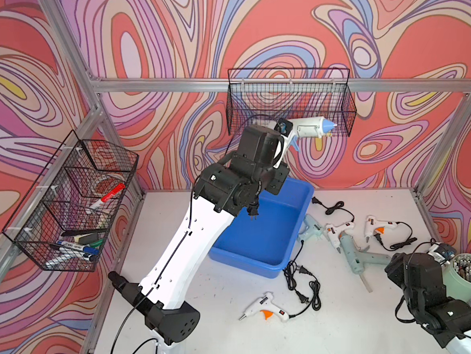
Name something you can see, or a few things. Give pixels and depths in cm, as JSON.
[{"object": "black stapler", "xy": [116, 280], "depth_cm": 92.6}]
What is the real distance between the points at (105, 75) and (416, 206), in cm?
120.0
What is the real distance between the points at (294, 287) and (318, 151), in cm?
52.8
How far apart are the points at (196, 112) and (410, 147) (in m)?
0.802
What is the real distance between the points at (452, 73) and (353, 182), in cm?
49.0
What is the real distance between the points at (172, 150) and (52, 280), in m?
0.580
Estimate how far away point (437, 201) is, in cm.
115.7
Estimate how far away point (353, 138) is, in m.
1.097
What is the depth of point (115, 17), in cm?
78.8
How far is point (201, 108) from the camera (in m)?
0.997
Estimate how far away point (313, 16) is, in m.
0.803
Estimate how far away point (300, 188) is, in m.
1.081
